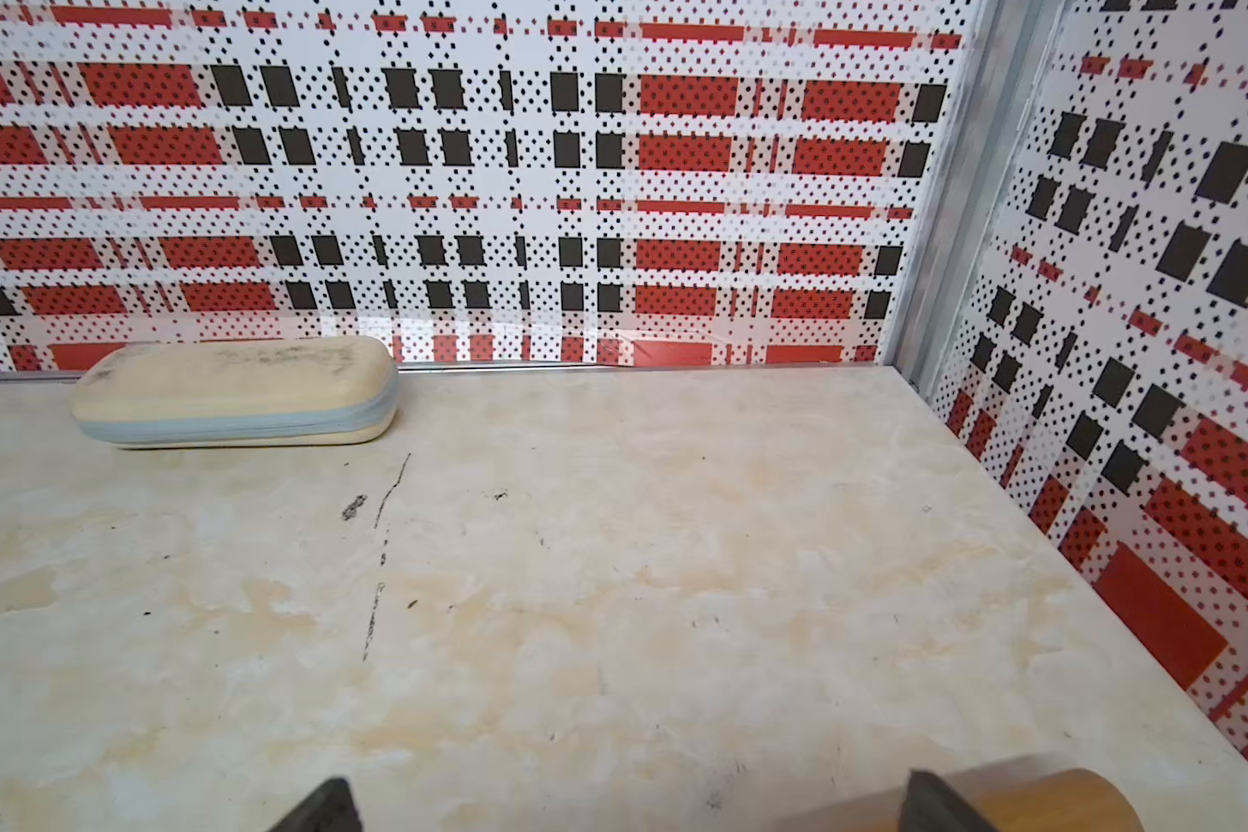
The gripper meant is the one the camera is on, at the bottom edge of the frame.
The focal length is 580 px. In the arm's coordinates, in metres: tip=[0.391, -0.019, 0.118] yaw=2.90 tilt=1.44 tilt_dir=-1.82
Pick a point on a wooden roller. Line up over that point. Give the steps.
Wooden roller: pixel (1067, 820)
Going straight down, the gripper lands: below the image
Error right in the image ≈ 0.132 m
Error up in the image ≈ 0.041 m
Image right, in the arm's axes = (cos(yaw), sin(yaw)) = (cos(2.90), sin(2.90)) = (-0.971, 0.239)
Image up, in the arm's axes = (-sin(yaw), cos(yaw)) = (-0.239, -0.971)
Move = error right × image right + error up × image up = 0.132 × (-0.971, 0.239) + 0.041 × (-0.239, -0.971) = (-0.138, -0.008) m
Target = tip + move = (0.391, -0.019) + (-0.138, -0.008) = (0.253, -0.027) m
Distance to move = √((-0.138)² + (-0.008)²) = 0.138 m
Lined up to begin with (within 0.02 m)? 0.138 ≥ 0.02, so no
